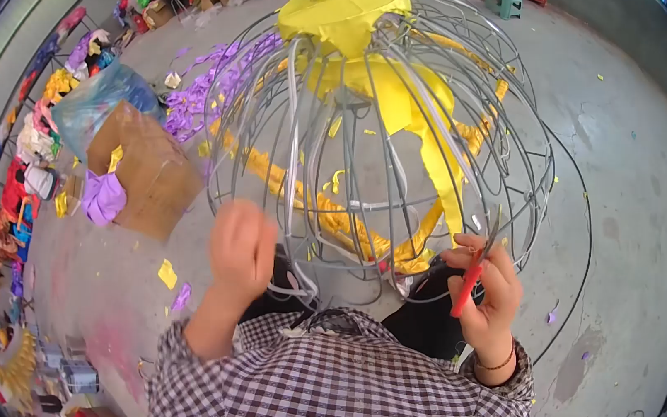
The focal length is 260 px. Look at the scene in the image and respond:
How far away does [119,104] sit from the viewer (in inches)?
39.89

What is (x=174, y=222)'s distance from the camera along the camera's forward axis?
1307mm

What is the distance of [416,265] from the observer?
18.43 inches

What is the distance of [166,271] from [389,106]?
4.509ft

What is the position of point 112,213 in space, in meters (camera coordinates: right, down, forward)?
(-1.006, 0.027, 0.835)

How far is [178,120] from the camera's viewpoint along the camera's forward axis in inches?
61.28

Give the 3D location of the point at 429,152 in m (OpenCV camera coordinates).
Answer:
(0.141, -0.081, 0.350)

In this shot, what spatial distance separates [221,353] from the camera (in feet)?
0.904

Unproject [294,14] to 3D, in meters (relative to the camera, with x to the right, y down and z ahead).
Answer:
(-0.056, -0.277, 0.286)

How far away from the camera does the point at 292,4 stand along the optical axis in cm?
30.8

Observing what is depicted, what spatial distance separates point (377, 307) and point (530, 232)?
0.711 meters

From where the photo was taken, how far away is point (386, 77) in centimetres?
34.5

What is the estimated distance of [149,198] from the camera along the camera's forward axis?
106.3 cm

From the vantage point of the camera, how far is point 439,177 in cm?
36.1

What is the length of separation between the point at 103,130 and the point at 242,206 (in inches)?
67.72
